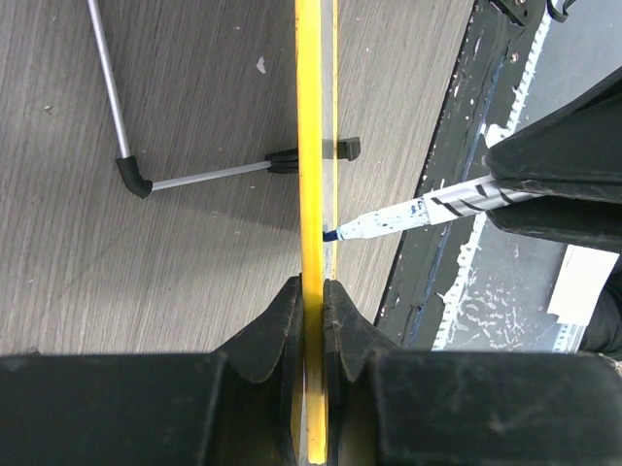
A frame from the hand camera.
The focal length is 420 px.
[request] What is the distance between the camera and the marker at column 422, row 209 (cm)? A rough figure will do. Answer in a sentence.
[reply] From the viewpoint of this photo, the marker at column 422, row 209 is 13 cm away.
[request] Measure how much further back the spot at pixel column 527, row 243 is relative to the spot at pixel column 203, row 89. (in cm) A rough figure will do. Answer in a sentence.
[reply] The distance from the camera to the spot at pixel column 527, row 243 exceeds that to the spot at pixel column 203, row 89 by 29 cm.
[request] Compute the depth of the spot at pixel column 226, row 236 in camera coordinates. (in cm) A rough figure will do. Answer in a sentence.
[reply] The picture puts the spot at pixel column 226, row 236 at a depth of 30 cm.
